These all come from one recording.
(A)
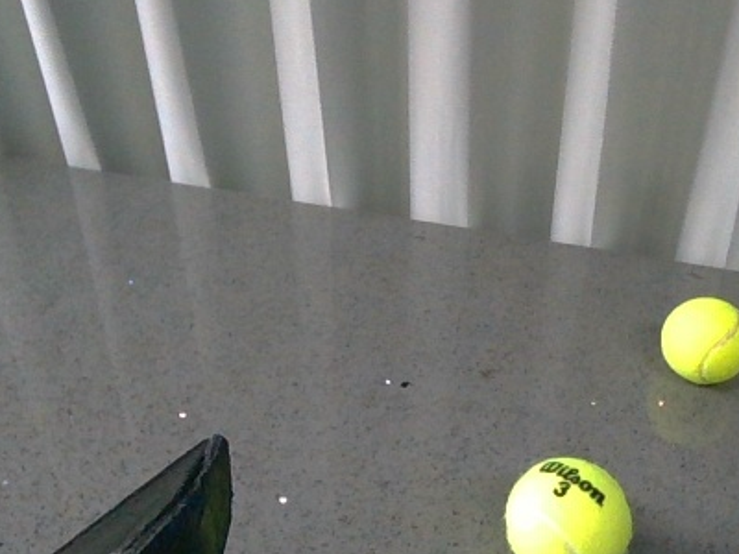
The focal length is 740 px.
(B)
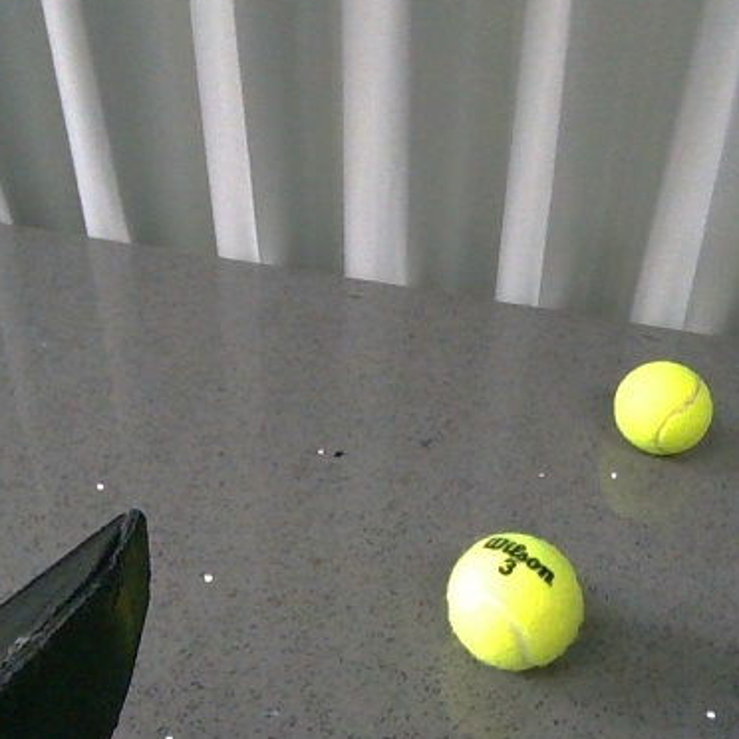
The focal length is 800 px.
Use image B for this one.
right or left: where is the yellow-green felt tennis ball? Right.
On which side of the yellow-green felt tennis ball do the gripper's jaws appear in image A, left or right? Left.
